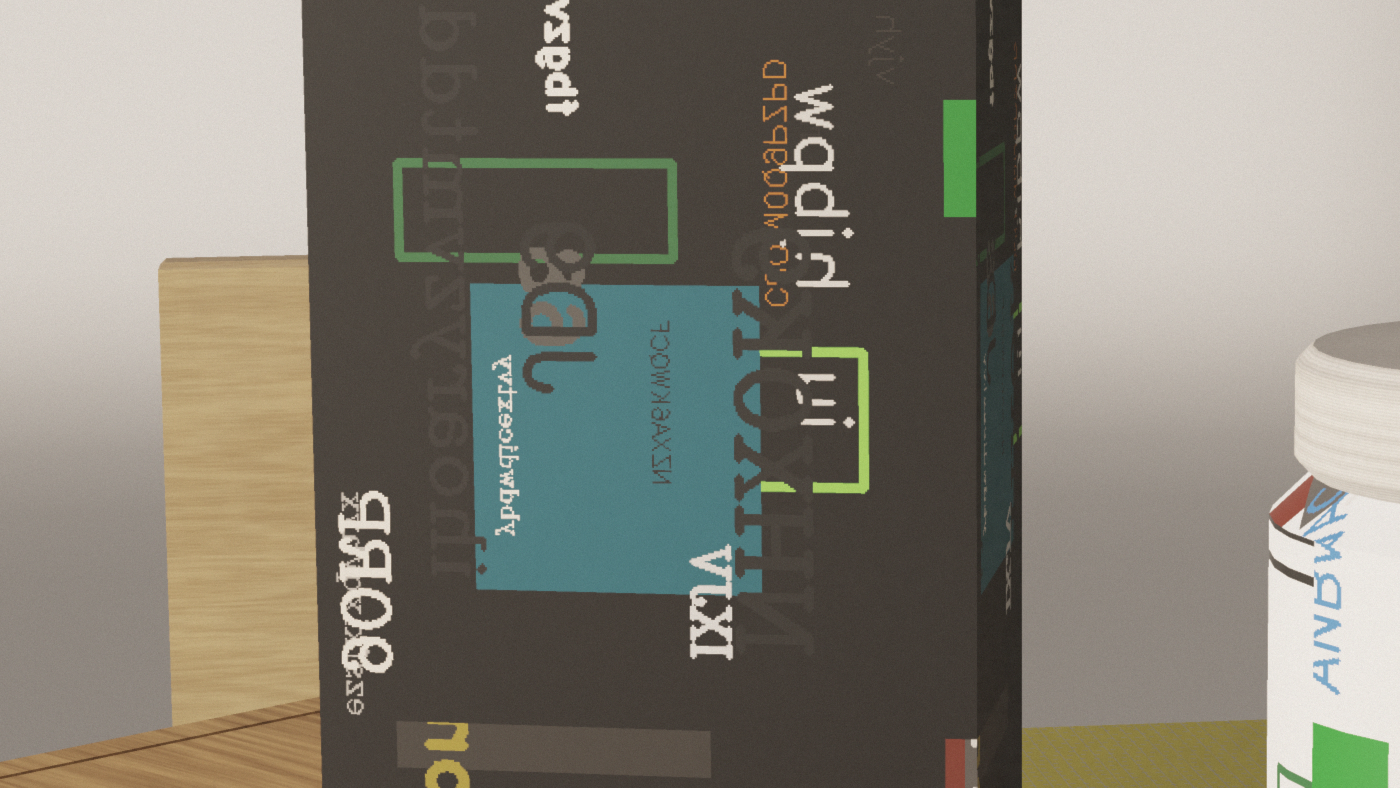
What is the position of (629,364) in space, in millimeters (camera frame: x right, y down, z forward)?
(-11, -4, 578)

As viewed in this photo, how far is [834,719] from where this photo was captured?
579 millimetres

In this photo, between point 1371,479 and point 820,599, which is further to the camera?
point 820,599

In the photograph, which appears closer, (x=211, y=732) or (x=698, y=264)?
(x=698, y=264)

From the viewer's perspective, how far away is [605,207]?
0.575 meters

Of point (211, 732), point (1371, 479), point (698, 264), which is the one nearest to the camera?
point (1371, 479)

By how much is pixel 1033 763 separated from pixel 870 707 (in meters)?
4.592

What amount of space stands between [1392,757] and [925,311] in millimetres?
164

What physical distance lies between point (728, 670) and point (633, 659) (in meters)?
0.015

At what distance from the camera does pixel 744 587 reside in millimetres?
579

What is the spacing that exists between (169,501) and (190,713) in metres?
0.129

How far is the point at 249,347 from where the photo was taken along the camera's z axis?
2.243 metres

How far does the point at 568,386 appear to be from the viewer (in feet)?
1.903

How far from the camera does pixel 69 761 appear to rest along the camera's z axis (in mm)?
717

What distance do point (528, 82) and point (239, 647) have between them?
1.722 meters

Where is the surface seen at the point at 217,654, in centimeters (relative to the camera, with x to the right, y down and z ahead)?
(-28.9, 15.6, 226.6)

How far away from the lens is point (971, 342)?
0.567 meters

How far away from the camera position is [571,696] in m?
0.587

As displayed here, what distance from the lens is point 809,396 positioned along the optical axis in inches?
22.56

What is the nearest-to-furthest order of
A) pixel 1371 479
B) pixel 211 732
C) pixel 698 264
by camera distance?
pixel 1371 479, pixel 698 264, pixel 211 732

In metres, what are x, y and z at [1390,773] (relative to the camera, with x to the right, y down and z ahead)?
(0.076, 0.042, 0.419)

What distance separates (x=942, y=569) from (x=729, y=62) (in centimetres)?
8.3
